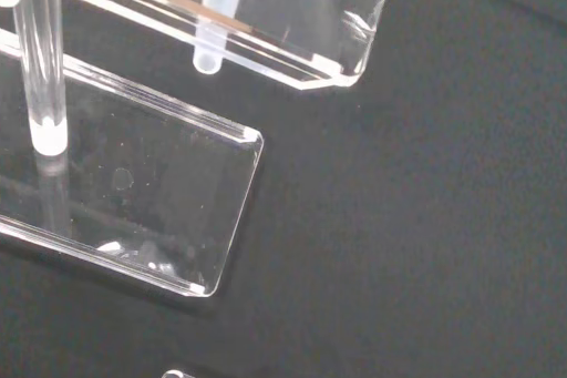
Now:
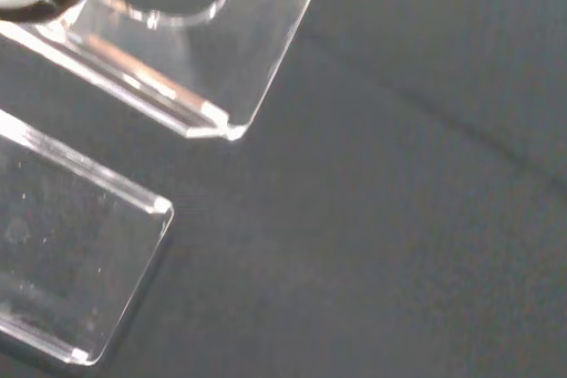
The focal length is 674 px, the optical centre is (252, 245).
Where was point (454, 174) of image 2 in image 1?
[552, 77]
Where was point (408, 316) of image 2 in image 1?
[510, 236]
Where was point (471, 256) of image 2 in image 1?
out of view
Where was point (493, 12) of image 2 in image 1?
out of view
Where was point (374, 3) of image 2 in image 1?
out of view
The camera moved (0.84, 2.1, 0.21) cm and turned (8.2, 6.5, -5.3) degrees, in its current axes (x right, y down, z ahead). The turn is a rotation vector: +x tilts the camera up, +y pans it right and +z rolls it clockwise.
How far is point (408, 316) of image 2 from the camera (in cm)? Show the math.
Match in image 1: (510, 236)
Lens distortion: small
Corrected for the turn = (510, 236) rotated by (-8.2, -6.5, 5.3) degrees = (423, 351)
Shift in y = 351 - 316 = 35 px
Pixels from centre = 351 - 245 = 106 px
Depth = (focal length * move down - pixels from centre * move ahead) / shift = (674 * 2.1 - 106 * 0.21) / 35 = (1415.4 - 22.26) / 35 = 1393.14 / 35 = 39.8 cm
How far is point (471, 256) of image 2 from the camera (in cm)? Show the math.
Match in image 1: out of view, so can't triangulate
Depth ≈ 43.1 cm
